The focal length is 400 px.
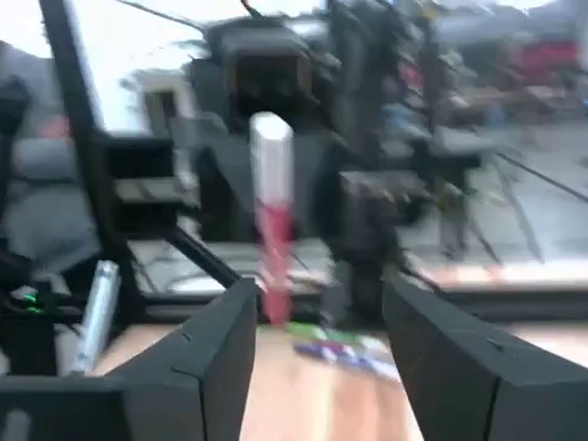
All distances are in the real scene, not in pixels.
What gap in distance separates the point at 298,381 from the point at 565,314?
329mm

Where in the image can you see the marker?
(271,208)

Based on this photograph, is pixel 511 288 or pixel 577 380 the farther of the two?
pixel 511 288

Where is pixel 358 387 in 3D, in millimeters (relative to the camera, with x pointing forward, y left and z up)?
(423, -68, -178)

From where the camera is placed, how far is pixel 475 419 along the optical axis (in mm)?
65

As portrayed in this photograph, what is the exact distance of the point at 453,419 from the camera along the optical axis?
0.236ft

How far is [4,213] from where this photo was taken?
25.13 inches

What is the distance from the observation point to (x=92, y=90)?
513 mm

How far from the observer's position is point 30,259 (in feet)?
2.224

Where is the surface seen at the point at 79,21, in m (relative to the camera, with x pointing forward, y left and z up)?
(0.498, 0.275, 0.255)

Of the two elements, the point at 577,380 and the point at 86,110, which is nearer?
the point at 577,380

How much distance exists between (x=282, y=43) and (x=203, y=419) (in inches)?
7.92

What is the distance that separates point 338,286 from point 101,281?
13.42 inches

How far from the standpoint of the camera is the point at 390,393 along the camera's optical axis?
0.410 metres

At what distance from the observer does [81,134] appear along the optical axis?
1.699 ft

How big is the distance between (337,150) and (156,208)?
106 mm

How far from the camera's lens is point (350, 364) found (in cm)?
46.0

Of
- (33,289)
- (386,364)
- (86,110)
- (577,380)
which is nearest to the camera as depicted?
(577,380)
